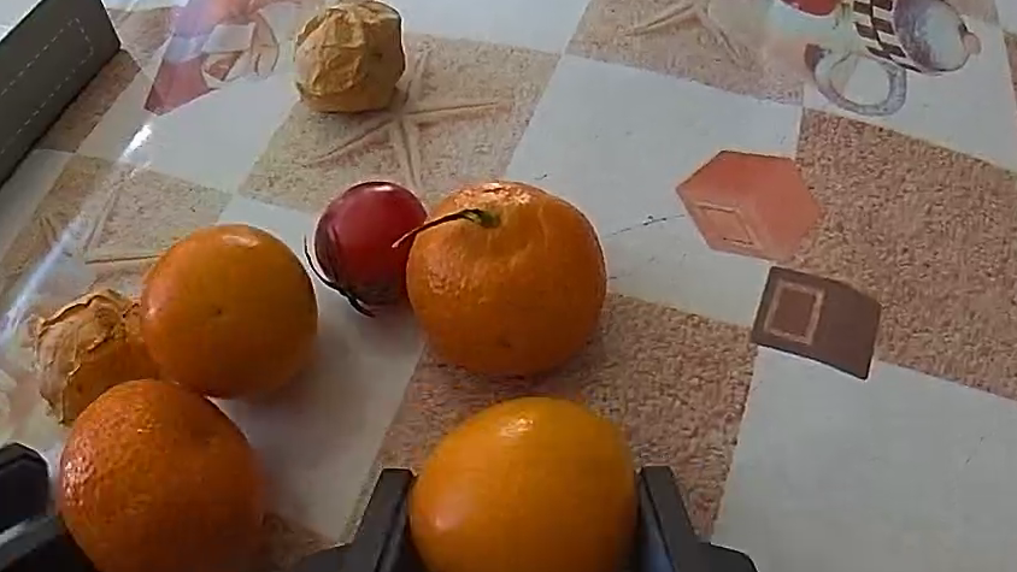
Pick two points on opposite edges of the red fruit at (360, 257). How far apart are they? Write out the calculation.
True span: about 2.4 cm
Opposite edges: (349, 302), (381, 182)
Apparent span = sqrt((381 - 349)^2 + (302 - 182)^2) = 124 px
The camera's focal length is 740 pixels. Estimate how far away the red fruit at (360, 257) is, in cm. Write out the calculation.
Depth = focal length * true span / apparent span = 740 * 2.4 / 124 = 14.3 cm
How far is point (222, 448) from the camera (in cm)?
11.6
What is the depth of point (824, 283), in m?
0.147
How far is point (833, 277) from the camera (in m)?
0.148
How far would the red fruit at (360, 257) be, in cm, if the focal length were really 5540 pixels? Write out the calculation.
Depth = focal length * true span / apparent span = 5540 * 2.4 / 124 = 107.2 cm
